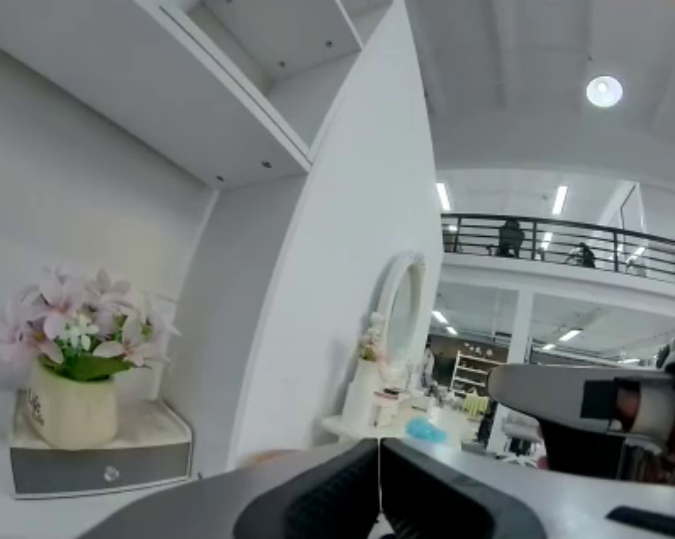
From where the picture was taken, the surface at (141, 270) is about 39.5 centimetres away.
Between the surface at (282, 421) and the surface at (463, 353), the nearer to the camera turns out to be the surface at (282, 421).
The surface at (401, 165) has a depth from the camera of 125.3 centimetres.
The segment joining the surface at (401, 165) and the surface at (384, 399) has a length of 110.2 centimetres.
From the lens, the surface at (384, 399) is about 90.5 centimetres away.
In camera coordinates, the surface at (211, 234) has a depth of 45.3 centimetres.
